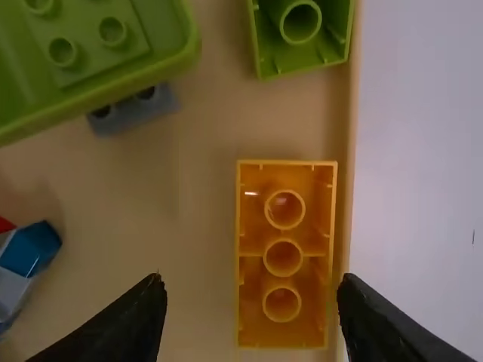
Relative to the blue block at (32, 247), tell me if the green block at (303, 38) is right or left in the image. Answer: Right.
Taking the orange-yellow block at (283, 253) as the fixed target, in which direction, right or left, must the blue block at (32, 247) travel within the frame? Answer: Right.
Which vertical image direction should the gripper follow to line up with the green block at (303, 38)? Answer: Up.
